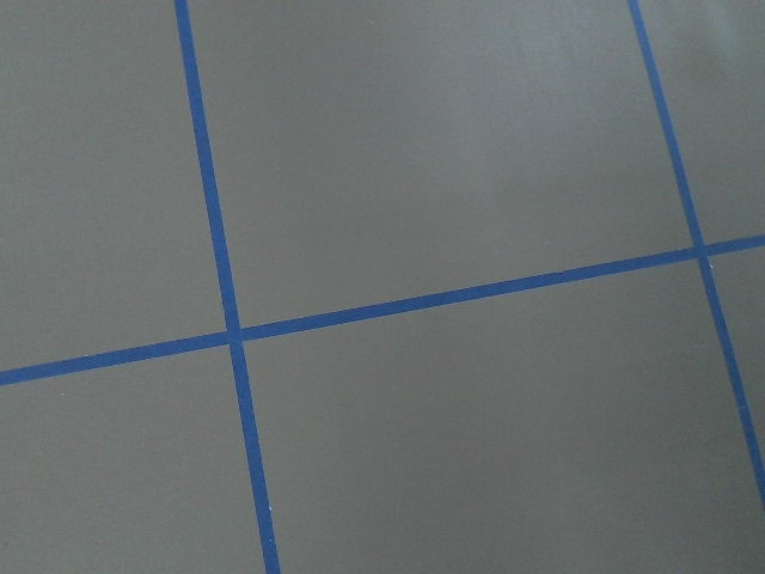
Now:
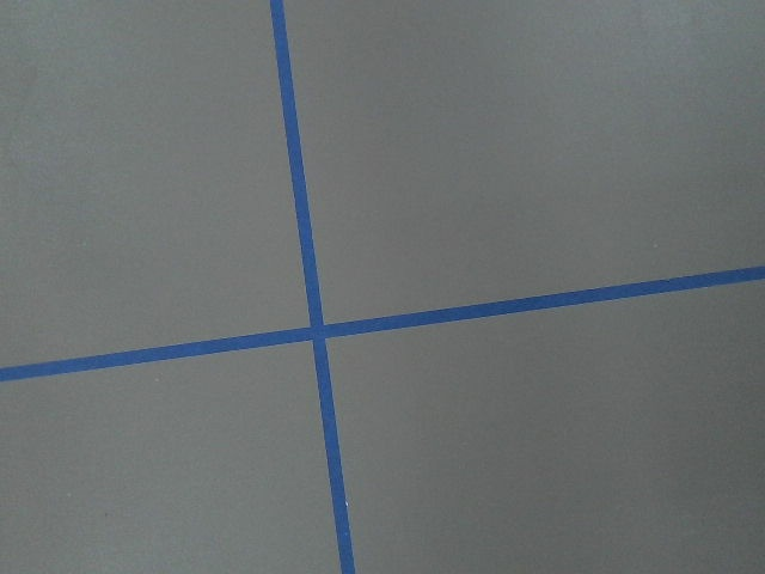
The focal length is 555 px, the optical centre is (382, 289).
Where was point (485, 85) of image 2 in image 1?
[387, 100]
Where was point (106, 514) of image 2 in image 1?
[5, 545]
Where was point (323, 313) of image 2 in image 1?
[239, 317]
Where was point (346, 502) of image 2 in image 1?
[269, 508]
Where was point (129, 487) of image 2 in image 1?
[31, 512]
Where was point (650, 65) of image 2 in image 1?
[531, 83]
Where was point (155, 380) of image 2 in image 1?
[61, 395]
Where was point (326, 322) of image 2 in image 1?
[243, 325]
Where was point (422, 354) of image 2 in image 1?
[340, 352]
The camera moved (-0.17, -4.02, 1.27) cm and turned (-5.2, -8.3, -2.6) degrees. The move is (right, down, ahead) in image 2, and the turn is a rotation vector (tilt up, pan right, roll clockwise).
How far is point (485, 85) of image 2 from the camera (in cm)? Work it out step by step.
Match in image 1: (387, 100)
Lens distortion: small
With the camera's turn undone = (387, 100) rotated by (5.2, 8.3, 2.6) degrees = (480, 41)
Shift in y = 41 − 85 = -44 px
Pixels from centre = 41 − 289 = -248 px
Depth = (focal length × move down − pixels from centre × move ahead) ÷ shift = (555 × (-4.02) − (-248) × 1.27) ÷ (-44) = (-2231.1 − (-314.96)) ÷ (-44) = -1916.14 ÷ (-44) = 43.5 cm
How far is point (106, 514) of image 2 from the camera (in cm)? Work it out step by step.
Match in image 1: (5, 545)
Lens distortion: small
With the camera's turn undone = (5, 545) rotated by (5.2, 8.3, 2.6) degrees = (114, 455)
Shift in y = 455 − 514 = -59 px
Pixels from centre = 455 − 289 = 166 px
Depth = (focal length × move down − pixels from centre × move ahead) ÷ shift = (555 × (-4.02) − 166 × 1.27) ÷ (-59) = (-2231.1 − 210.82) ÷ (-59) = -2441.92 ÷ (-59) = 41.4 cm
